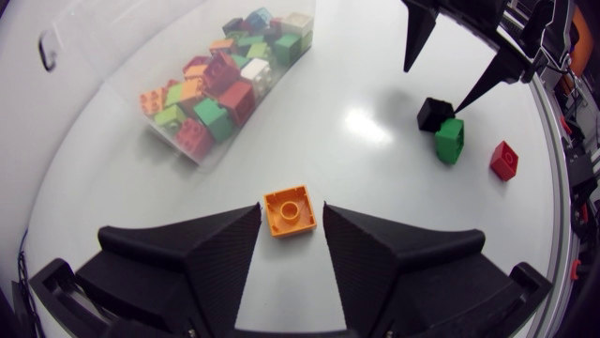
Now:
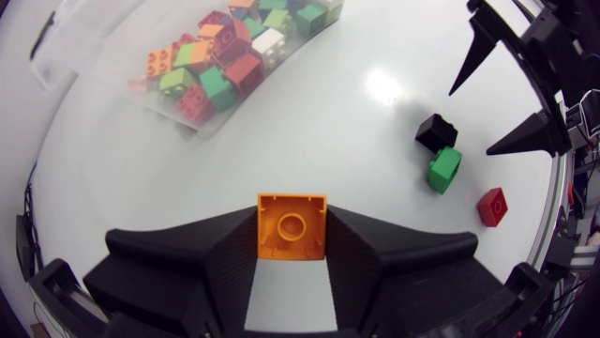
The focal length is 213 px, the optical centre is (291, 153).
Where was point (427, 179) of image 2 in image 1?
[437, 154]
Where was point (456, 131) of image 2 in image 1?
[449, 104]
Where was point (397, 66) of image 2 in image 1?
[373, 71]
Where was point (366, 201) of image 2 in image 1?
[388, 194]
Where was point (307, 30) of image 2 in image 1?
[286, 58]
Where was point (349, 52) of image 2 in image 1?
[328, 70]
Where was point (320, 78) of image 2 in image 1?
[308, 97]
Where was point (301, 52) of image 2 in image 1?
[285, 79]
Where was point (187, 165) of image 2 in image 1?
[192, 205]
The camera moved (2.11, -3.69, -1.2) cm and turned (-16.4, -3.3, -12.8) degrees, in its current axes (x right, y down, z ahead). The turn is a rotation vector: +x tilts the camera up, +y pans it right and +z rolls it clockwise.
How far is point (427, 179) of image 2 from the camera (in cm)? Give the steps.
Same point in image 1: (437, 154)
Lens distortion: too large to triangulate
Depth ≈ 17.7 cm
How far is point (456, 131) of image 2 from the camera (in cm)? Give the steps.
Same point in image 1: (449, 104)
Lens distortion: too large to triangulate
Depth ≈ 15.5 cm
